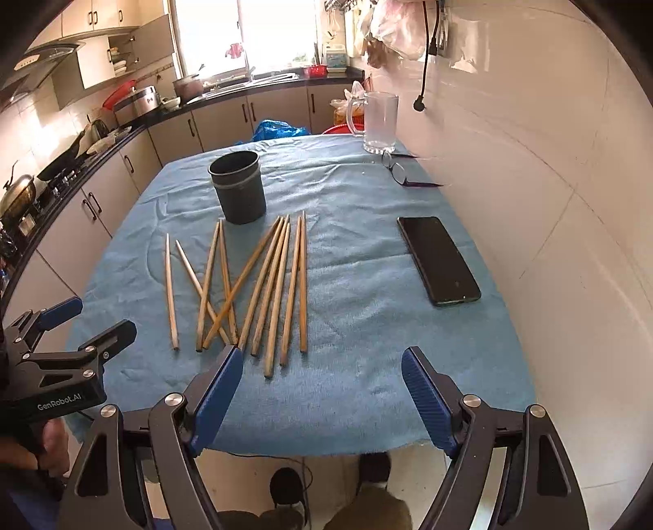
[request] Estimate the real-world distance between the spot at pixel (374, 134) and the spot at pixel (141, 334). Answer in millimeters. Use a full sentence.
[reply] Taking depth into account, the spot at pixel (374, 134) and the spot at pixel (141, 334) are 611 millimeters apart.
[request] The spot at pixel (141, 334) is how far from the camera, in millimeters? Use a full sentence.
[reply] Seen from the camera, the spot at pixel (141, 334) lies at a depth of 271 millimeters.
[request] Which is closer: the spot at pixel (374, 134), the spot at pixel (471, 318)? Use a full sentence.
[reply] Between the spot at pixel (471, 318) and the spot at pixel (374, 134), the nearer to the camera turns out to be the spot at pixel (471, 318).
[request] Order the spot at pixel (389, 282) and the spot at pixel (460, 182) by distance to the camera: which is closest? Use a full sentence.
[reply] The spot at pixel (389, 282) and the spot at pixel (460, 182) differ in depth, and the closer of them is the spot at pixel (389, 282).
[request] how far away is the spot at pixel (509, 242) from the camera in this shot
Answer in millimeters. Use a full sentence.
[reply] From where the picture was taken, the spot at pixel (509, 242) is about 400 millimeters away.
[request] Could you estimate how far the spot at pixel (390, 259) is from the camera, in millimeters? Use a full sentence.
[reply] Measured from the camera, the spot at pixel (390, 259) is 332 millimeters away.
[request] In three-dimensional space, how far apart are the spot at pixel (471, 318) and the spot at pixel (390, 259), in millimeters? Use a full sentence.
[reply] Taking depth into account, the spot at pixel (471, 318) and the spot at pixel (390, 259) are 135 millimeters apart.
